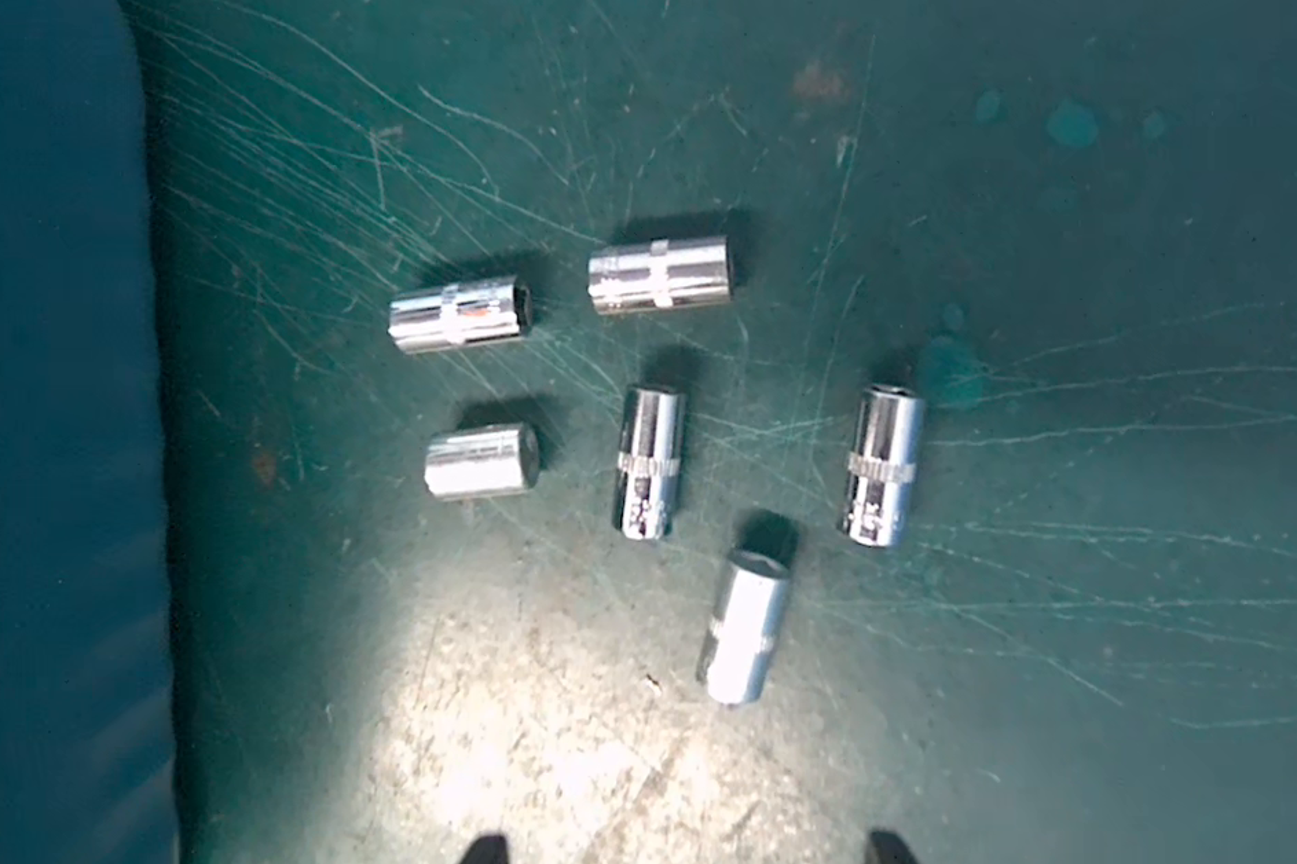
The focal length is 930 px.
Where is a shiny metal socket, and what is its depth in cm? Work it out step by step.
Location: (889, 420)
Edge pixels: (870, 546), (892, 387)
Size in pixels = sqrt((892 - 870)^2 + (546 - 387)^2) = 161 px
Actual size ≈ 2.7 cm
Distance from the camera = focal length * actual size / size in pixels = 930 * 2.7 / 161 = 15.6 cm
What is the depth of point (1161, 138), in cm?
16.3
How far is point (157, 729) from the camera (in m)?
0.185
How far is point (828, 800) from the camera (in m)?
0.181
